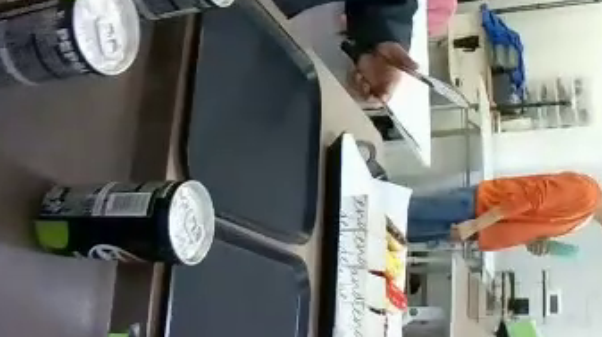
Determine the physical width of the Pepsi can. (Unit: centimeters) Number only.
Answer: 4.3
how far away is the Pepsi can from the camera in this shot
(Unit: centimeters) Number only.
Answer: 37.7
